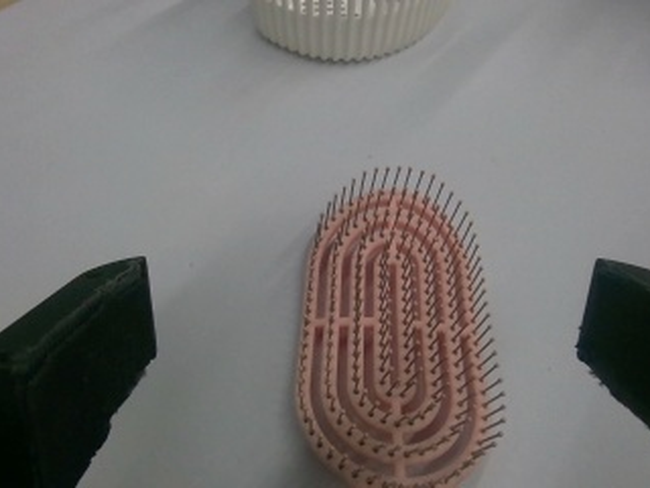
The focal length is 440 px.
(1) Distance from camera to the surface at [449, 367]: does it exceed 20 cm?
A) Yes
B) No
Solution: B)
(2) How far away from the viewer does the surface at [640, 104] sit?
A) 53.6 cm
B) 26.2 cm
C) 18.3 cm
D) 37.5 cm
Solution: B)
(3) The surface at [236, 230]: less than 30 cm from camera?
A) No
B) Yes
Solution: B)
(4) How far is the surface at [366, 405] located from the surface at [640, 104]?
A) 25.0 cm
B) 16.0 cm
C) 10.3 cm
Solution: A)
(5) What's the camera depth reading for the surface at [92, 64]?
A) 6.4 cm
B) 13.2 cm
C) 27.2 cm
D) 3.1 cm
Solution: C)
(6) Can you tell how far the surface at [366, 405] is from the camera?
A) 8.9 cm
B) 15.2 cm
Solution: B)
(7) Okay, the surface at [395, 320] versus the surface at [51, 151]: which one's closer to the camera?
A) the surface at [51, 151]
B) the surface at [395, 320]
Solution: B)
